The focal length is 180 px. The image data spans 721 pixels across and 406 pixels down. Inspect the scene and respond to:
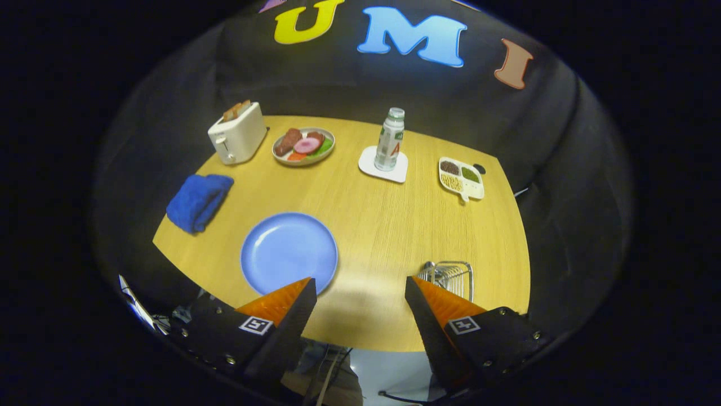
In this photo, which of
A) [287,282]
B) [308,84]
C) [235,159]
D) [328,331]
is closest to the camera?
[328,331]

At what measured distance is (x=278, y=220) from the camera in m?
0.371

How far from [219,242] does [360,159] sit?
467mm

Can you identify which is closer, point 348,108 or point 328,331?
point 328,331

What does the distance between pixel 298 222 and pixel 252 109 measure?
0.476 m

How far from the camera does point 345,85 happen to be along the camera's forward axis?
52.6 cm

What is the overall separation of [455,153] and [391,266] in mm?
537

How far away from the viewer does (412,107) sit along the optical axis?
1.818 feet

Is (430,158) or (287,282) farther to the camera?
(430,158)

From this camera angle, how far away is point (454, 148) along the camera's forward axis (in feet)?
2.054

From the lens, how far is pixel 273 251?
340 mm

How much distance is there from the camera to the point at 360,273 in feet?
1.119

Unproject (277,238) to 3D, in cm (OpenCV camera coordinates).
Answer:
(-18.4, 6.9, 35.7)

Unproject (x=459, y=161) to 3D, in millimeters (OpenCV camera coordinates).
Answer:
(338, -201, 579)

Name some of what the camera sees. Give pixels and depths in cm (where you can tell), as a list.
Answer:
- round yellow wooden table (382, 225): 41.1 cm
- bottle (390, 140): 40.1 cm
- white toaster (237, 135): 40.7 cm
- round blue plate (289, 251): 34.6 cm
- folded blue towel (198, 201)
- food plate (303, 145): 53.3 cm

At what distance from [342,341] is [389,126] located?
0.513m

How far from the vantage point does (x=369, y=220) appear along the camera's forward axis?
41.5 cm

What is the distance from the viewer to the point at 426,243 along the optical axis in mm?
389
